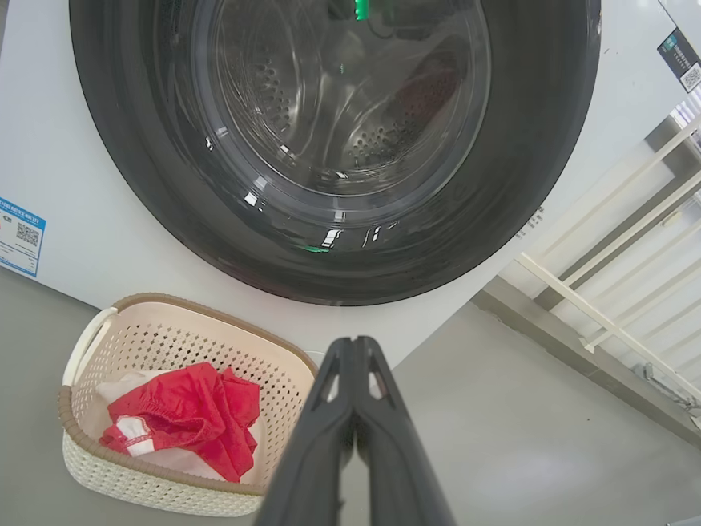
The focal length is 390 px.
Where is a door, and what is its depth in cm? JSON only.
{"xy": [334, 120], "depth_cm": 44.8}
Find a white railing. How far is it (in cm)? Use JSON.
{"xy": [695, 265], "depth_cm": 150.6}
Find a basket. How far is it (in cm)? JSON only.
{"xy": [157, 485], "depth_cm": 36.8}
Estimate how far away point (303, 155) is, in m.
0.471
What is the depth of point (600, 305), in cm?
169.6
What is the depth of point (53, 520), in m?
0.376
